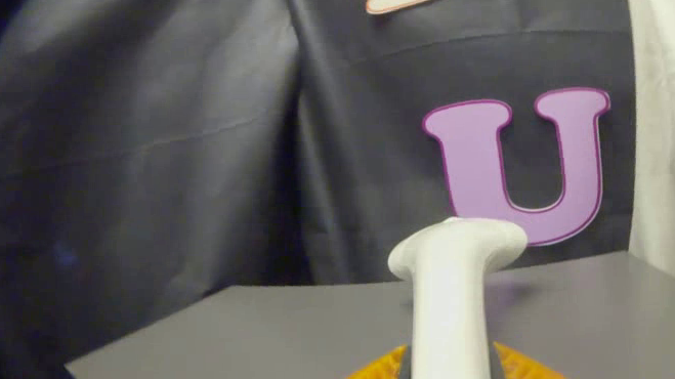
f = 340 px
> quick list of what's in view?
purple letter U, white T-shaped object, grey surface, dark sheet, orange gripper parts, part of another cutout
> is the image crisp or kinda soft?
a bit soft
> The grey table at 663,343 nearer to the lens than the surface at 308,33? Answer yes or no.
Yes
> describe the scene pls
A white, T-shaped object stands at the bottom of the view in front of a flat grey surface, with orange parts on either side of its base. Behind it hangs a creased dark sheet with a purple letter U cutout on it. Part of another cutout shows at the top edge, and there's a pale strip along the right side.
